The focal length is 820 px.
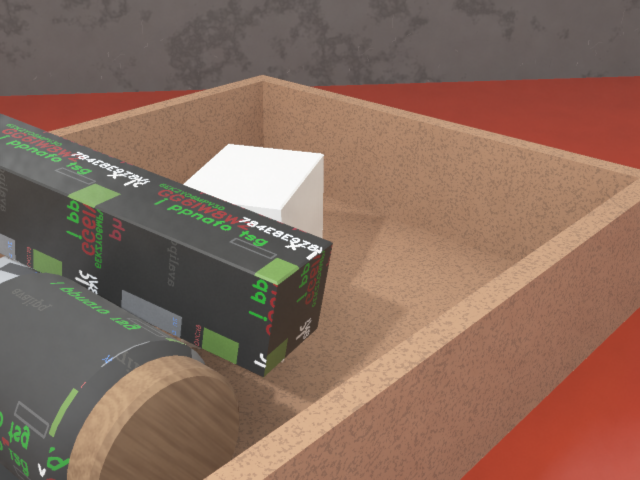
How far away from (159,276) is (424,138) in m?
0.24

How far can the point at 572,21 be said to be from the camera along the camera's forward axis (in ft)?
2.85

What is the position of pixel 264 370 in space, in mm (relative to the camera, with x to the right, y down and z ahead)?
(-21, 50, 315)

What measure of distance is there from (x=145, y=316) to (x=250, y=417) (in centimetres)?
6.7

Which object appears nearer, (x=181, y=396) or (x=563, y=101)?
(x=181, y=396)

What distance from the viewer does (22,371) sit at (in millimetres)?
278

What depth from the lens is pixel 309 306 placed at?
334 mm

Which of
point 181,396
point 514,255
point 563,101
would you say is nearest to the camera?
point 181,396

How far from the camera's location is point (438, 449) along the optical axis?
0.31 meters

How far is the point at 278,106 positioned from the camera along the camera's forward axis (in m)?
0.59

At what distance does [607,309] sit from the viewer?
413 millimetres

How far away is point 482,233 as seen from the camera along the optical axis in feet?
1.66

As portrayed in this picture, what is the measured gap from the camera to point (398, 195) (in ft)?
1.77

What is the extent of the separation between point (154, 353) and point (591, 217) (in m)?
0.21

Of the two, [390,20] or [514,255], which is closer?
[514,255]

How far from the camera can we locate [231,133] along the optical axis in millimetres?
582

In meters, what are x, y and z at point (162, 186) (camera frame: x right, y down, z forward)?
(-0.068, -0.023, 0.353)

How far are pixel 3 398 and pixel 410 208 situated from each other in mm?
316

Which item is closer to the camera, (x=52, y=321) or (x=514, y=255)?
(x=52, y=321)

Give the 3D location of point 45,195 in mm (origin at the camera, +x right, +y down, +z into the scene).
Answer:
(-113, -18, 339)

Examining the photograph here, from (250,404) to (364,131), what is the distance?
234 mm

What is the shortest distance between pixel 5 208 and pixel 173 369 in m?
0.13

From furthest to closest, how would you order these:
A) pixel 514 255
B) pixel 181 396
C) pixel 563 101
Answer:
pixel 563 101 → pixel 514 255 → pixel 181 396
